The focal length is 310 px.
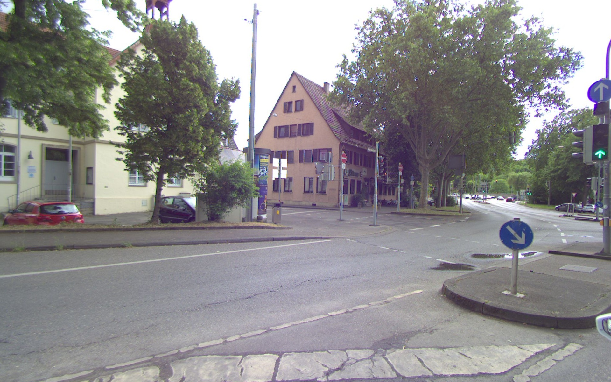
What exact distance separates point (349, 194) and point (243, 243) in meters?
26.7

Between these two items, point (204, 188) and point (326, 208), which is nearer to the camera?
point (204, 188)

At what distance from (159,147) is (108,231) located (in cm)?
290

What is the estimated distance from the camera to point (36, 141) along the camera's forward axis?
64.7 feet

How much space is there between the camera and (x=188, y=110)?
9370 millimetres

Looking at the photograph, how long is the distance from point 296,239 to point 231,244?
2.03 m

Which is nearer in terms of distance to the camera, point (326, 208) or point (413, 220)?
point (413, 220)

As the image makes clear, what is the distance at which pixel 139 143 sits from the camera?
384 inches

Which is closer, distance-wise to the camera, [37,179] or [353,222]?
[353,222]

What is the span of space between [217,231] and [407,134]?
28.0m

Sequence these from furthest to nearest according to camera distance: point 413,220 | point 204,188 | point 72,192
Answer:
point 72,192 → point 413,220 → point 204,188

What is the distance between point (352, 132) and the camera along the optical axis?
36574mm

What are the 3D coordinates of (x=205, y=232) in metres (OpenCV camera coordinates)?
(-3.07, 1.13, 9.38)

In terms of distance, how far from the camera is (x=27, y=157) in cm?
1948

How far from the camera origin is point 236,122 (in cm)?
1160

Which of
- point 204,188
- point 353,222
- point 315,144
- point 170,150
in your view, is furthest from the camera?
point 315,144

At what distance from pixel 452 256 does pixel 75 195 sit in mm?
23138

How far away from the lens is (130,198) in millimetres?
21700

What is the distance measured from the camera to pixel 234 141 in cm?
5566

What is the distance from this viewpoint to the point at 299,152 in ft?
113

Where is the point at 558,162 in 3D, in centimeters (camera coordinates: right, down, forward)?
(4672, -558, 5849)

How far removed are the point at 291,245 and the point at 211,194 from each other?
457 cm

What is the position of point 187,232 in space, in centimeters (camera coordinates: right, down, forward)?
(-352, 110, 916)
